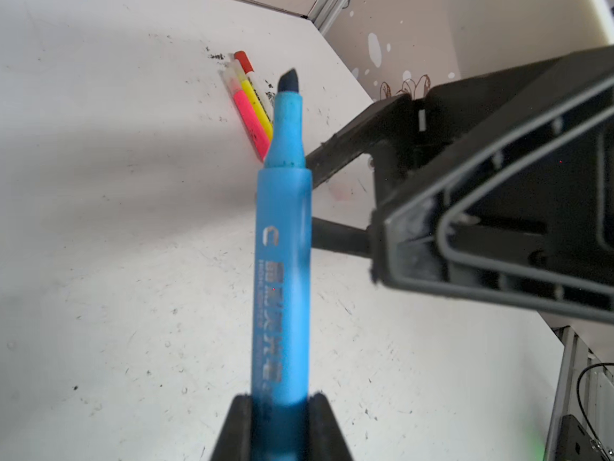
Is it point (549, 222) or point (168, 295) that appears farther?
point (168, 295)

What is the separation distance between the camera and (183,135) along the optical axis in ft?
1.12

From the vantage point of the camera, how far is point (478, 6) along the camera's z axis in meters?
0.13

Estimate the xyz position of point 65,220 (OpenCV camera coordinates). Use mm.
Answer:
(-165, -7, 232)

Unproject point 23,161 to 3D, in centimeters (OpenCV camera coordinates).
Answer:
(-19.9, -4.5, 23.3)

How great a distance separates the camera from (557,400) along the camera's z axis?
0.50m

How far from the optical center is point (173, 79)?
1.224 feet

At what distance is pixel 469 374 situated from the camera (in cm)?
42.0

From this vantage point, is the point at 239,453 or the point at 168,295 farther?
the point at 168,295

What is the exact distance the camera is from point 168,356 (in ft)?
0.76

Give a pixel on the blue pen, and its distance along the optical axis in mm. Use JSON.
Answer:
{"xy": [280, 280], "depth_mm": 90}

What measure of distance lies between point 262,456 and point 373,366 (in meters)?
0.27

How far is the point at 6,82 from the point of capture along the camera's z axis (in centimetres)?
25.3

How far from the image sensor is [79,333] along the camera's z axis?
0.21m

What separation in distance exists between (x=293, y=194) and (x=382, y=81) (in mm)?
721

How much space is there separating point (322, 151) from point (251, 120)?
300 mm

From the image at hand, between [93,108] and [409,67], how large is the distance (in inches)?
23.27

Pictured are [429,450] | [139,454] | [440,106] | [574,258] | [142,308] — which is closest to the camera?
[574,258]
